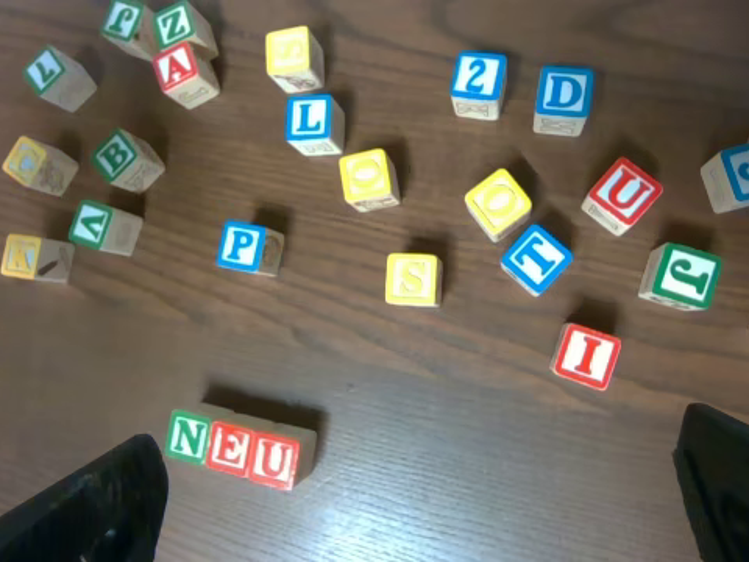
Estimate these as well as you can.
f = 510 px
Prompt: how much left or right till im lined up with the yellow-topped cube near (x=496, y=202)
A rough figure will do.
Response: Approximately 5 centimeters right.

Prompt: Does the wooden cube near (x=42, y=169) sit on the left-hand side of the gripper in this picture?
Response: yes

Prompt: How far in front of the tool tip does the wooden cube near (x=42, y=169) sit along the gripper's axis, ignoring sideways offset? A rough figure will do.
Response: Roughly 30 centimeters.

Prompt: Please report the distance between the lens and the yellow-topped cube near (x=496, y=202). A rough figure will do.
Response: Estimated at 30 centimeters.

